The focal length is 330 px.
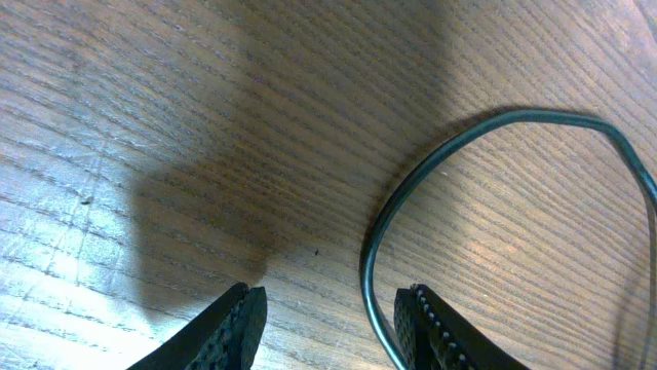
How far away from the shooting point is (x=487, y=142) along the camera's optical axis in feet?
0.410

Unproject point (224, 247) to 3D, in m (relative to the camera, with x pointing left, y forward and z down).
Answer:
(0.032, 0.099, 0.018)

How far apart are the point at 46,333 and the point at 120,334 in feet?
0.056

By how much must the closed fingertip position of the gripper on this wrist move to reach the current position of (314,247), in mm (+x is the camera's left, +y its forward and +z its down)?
(4, 14, -14)

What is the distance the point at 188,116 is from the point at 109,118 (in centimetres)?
1.9

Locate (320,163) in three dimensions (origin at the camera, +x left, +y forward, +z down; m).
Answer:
(0.003, 0.104, -0.007)

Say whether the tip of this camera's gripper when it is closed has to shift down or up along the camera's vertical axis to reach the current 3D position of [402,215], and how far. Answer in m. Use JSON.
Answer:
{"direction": "up", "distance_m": 0.023}

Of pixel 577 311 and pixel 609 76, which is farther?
pixel 577 311

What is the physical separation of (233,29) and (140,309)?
0.270 feet

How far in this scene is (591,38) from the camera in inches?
5.27

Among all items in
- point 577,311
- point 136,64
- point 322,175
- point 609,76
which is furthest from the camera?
point 577,311

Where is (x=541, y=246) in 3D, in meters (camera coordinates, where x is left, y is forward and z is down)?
(-0.093, 0.146, 0.027)

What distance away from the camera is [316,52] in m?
0.098

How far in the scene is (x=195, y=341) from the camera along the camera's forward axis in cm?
6.2

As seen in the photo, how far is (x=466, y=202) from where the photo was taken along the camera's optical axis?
0.127 m

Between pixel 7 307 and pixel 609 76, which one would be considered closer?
pixel 7 307

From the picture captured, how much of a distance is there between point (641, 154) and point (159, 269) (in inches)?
8.29

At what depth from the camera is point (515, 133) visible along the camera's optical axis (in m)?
0.129

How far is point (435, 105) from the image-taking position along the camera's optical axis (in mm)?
115

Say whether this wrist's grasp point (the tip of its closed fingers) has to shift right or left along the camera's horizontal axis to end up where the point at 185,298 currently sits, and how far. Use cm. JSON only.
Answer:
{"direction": "left", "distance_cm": 4.2}

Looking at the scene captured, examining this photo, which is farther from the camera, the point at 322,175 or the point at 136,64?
the point at 322,175

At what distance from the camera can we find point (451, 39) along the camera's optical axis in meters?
0.112

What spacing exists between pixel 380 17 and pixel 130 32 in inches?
2.73

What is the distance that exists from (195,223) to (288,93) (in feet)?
0.151

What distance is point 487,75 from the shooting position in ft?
0.392

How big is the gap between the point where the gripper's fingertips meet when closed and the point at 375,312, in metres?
0.031

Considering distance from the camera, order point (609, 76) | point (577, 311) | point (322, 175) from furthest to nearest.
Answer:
point (577, 311), point (609, 76), point (322, 175)
